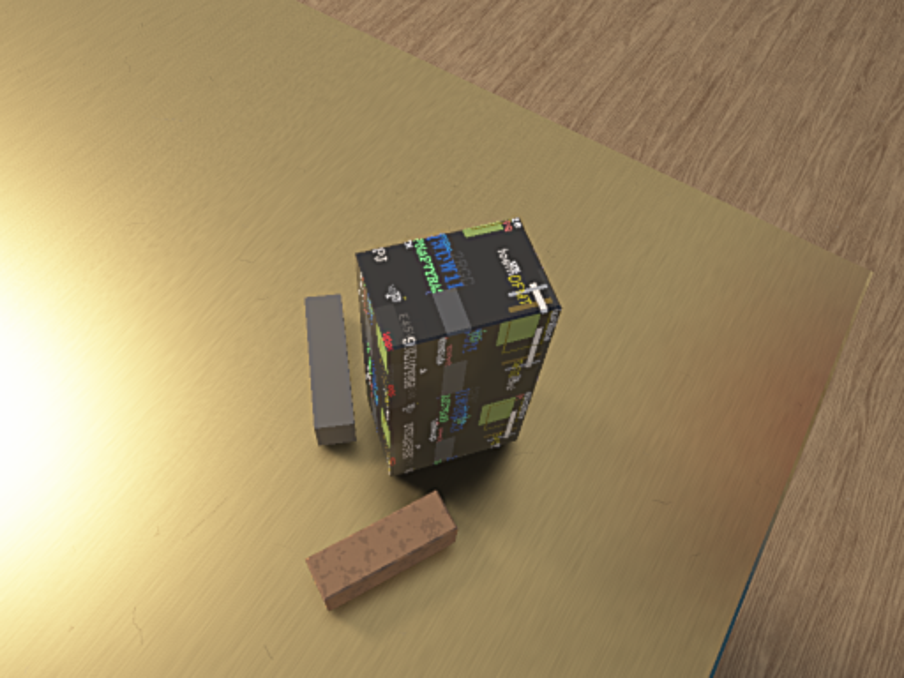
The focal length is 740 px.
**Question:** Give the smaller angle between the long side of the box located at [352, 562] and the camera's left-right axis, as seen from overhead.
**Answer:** 29°

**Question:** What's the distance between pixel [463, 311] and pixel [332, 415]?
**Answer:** 9.6 centimeters

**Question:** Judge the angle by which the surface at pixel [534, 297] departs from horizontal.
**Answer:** 0°

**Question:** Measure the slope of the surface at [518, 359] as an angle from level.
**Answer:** 90°

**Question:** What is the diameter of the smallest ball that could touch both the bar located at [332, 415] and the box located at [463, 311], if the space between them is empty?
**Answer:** 0.6 centimeters

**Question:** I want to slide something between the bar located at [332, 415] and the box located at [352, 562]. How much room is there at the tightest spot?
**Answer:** 3.9 centimeters

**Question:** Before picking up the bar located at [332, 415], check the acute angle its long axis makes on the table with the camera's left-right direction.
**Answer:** 81°

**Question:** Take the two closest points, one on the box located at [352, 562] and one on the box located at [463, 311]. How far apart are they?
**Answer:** 1.6 centimeters

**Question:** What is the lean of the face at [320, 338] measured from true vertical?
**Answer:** 90°

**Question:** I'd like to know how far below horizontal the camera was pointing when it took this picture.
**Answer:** 59°

